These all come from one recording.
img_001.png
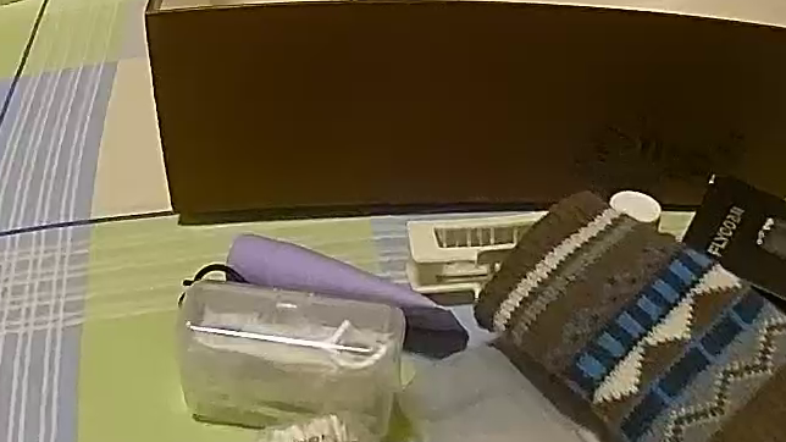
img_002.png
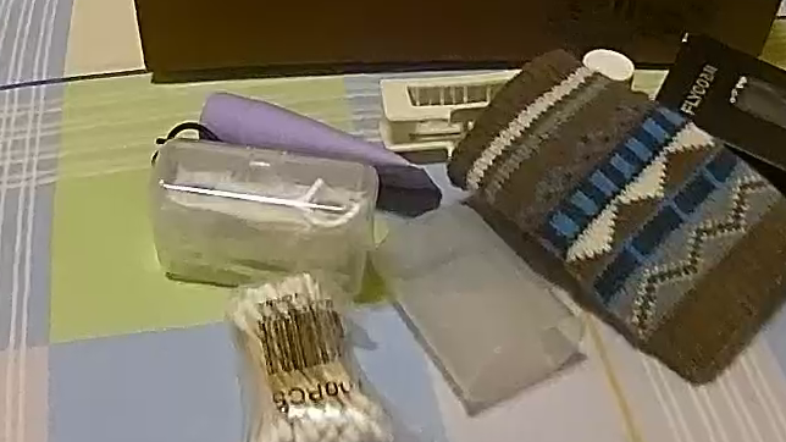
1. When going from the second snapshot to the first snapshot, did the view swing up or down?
up
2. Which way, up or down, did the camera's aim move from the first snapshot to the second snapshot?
down
